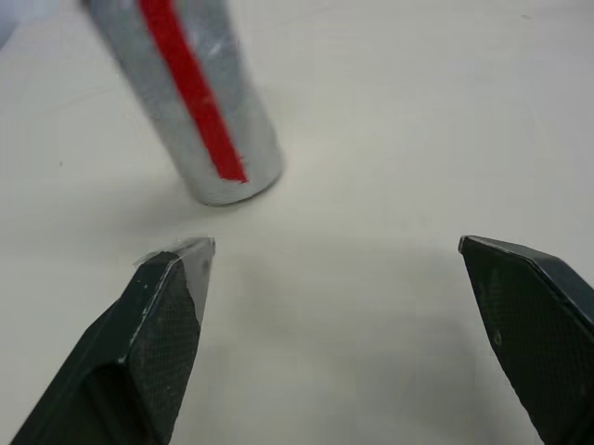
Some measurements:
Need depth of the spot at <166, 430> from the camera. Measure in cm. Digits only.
6.6
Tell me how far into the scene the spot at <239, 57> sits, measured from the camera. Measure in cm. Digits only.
14.7
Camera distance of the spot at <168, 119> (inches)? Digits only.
5.9
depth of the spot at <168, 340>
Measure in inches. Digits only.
2.7
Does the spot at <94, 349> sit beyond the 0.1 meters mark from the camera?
Nope.
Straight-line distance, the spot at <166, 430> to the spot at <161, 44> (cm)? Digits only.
12.0
